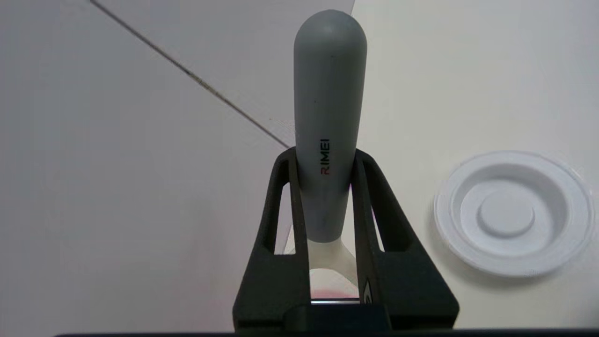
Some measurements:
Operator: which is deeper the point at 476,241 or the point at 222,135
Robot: the point at 222,135
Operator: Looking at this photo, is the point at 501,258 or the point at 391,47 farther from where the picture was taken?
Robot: the point at 391,47
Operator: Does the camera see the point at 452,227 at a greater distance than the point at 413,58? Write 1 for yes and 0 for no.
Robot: 0
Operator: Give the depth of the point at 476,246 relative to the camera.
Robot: 251 mm
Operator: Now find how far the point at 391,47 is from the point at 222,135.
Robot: 269 mm
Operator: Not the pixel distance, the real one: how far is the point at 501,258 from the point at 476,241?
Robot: 22 mm
